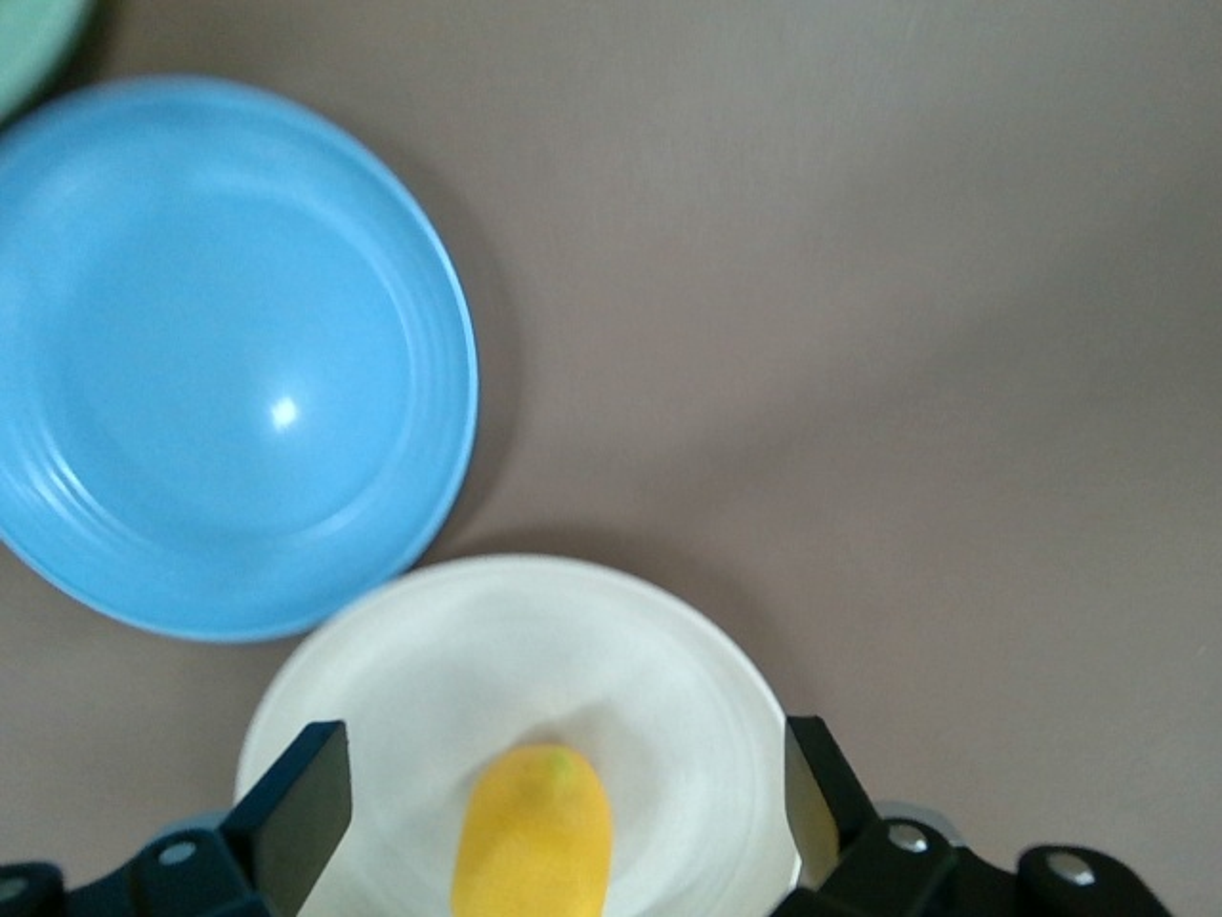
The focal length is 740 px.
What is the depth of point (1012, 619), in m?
0.307
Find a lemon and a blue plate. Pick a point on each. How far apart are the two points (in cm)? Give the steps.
Lemon: pixel (537, 830), depth ≈ 25.3 cm
Blue plate: pixel (239, 390), depth ≈ 27.6 cm
Gap in the image plane ≈ 19.1 cm
Depth gap = 27.6 - 25.3 = 2.3 cm
Total distance = √(gap in the image plane² + depth gap²) = √(19.1² + 2.3²) = 19.2 cm
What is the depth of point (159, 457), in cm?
27.8
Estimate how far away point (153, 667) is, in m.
0.303
